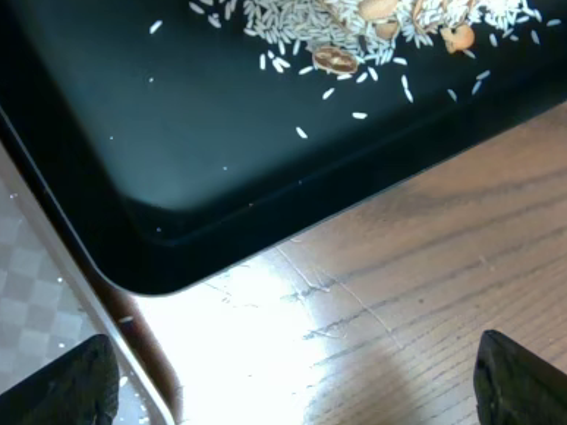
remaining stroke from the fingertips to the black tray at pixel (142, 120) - 134 mm
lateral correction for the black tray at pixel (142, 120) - Left
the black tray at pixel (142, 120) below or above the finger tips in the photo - Above
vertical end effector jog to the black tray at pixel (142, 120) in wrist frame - Up 16 mm
